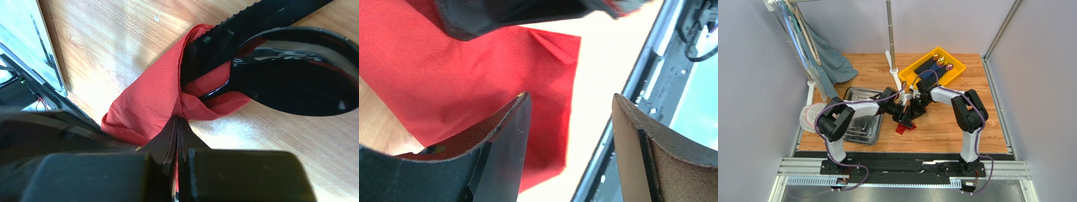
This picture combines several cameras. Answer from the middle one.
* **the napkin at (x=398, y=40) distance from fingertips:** 8.8 cm
